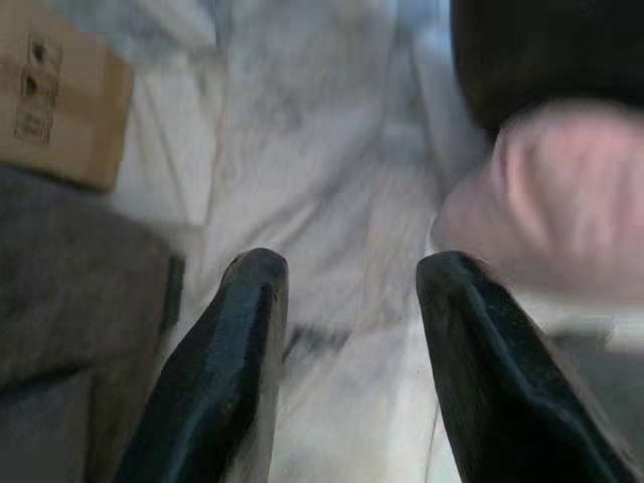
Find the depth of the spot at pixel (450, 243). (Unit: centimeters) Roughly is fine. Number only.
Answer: 58
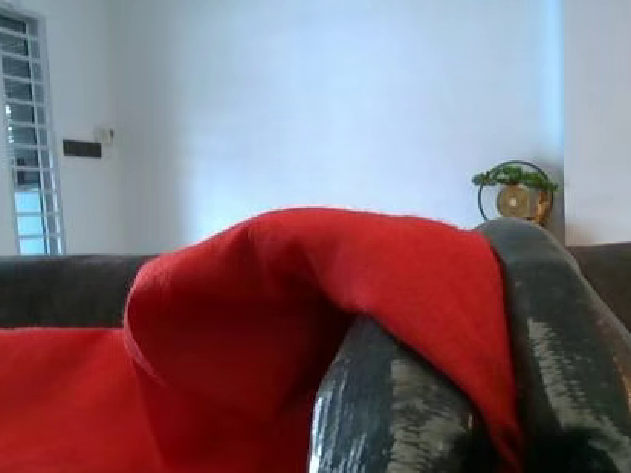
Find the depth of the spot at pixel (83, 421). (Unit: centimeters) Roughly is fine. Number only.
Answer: 12
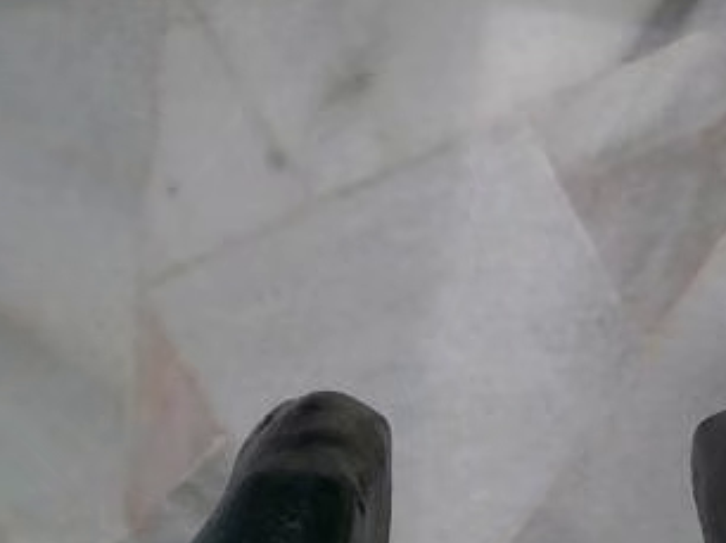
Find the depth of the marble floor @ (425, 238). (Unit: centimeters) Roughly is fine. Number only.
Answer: 65
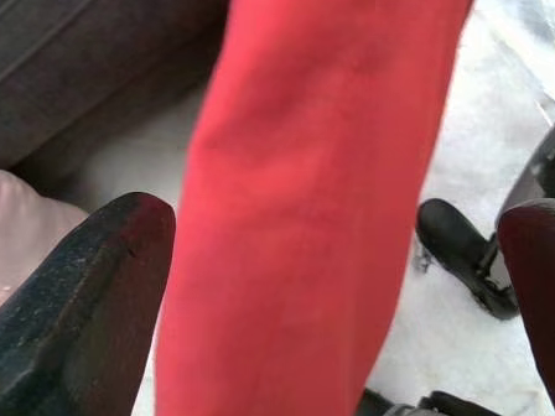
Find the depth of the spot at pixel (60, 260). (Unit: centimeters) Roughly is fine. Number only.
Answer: 7
